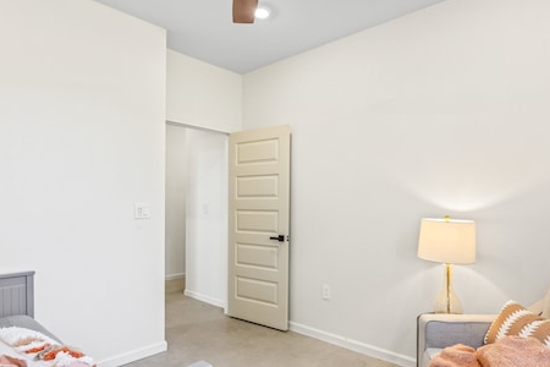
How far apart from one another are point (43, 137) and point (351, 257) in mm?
2372

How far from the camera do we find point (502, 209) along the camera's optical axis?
211cm

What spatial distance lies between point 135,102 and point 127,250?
1143 millimetres

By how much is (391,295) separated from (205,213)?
2.61 metres

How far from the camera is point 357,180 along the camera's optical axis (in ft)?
9.48

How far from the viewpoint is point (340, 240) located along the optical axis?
9.76ft

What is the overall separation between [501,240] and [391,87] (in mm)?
1389

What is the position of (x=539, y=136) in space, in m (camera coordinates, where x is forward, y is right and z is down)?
(2.01, 1.61, -0.29)

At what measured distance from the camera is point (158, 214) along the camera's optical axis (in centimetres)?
295

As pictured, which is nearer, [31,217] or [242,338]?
[31,217]

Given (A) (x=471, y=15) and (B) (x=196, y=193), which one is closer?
(A) (x=471, y=15)

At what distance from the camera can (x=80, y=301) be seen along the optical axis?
8.28ft

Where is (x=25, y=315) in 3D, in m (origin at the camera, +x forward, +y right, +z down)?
(2.18, -1.48, 0.79)

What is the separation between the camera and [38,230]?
7.86ft

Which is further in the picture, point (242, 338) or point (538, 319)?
point (242, 338)

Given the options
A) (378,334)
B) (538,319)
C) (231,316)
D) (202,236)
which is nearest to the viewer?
(538,319)

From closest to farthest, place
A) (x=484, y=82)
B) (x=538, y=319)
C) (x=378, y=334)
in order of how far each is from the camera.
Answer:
1. (x=538, y=319)
2. (x=484, y=82)
3. (x=378, y=334)

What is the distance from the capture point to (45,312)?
7.81 ft

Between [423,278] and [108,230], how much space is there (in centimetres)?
236

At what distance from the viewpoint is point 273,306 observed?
3.35 metres

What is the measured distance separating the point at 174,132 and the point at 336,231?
361 centimetres

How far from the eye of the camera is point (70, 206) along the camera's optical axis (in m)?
2.52

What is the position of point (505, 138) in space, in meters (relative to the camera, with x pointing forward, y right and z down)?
(2.14, 1.49, -0.29)
